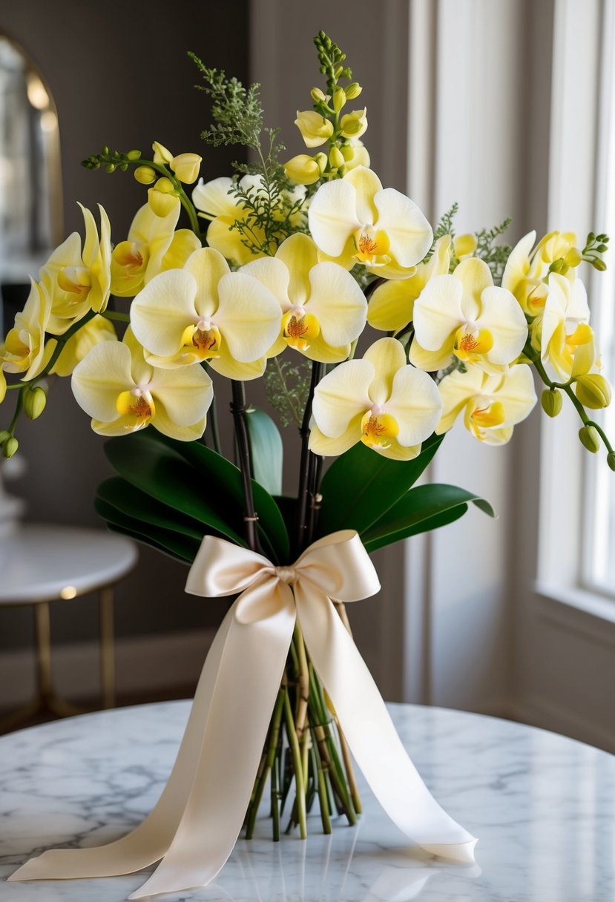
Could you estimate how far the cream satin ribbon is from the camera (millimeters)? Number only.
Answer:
996
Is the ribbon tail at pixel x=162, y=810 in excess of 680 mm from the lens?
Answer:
Yes.
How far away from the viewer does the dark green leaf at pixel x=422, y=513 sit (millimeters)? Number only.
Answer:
1054
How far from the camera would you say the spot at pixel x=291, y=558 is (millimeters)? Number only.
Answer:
1058
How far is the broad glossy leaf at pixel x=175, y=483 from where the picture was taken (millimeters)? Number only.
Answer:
1026
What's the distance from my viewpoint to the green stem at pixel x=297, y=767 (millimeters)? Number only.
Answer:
1049
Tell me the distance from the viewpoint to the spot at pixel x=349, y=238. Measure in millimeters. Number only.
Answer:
916
